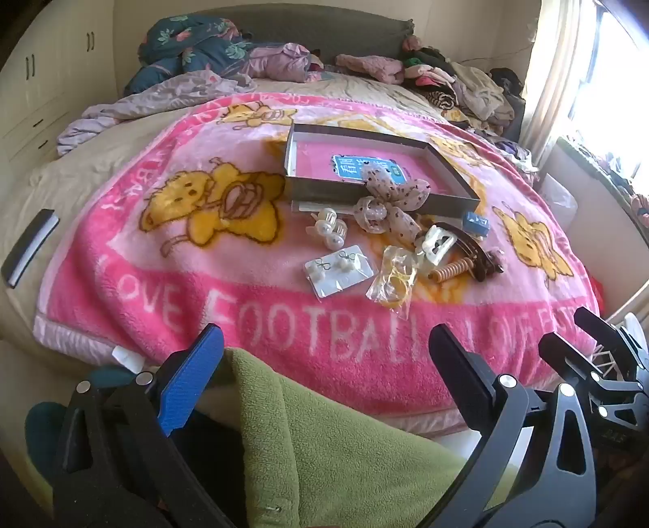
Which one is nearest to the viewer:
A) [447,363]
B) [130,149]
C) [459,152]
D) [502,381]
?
[502,381]

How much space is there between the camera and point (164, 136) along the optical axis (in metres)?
0.445

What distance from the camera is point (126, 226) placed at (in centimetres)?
26.4

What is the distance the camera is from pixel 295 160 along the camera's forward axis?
0.405 meters

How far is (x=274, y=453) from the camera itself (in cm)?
10.8

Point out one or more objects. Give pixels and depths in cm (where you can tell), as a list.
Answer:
- coil hair tie (450,270)
- shallow grey box (339,189): 30.8 cm
- dark hair band (475,254)
- small blue box (476,223): 31.9 cm
- earring card (339,270): 25.7 cm
- bag (394,282): 25.8 cm

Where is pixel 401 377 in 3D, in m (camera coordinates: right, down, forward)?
(0.074, 0.113, 0.212)

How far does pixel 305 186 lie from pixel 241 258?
119 millimetres

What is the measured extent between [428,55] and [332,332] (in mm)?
2123

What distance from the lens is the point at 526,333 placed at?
238 millimetres

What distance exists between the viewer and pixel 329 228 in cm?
26.3

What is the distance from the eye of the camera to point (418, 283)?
0.902ft

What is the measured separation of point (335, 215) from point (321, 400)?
18.5 cm

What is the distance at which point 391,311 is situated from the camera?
24.8cm

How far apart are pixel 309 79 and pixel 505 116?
145.7 centimetres

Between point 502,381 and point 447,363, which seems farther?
point 447,363

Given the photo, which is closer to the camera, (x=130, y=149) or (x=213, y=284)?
(x=213, y=284)

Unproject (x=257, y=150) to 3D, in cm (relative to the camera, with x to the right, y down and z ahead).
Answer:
(-12.2, -19.9, 41.6)
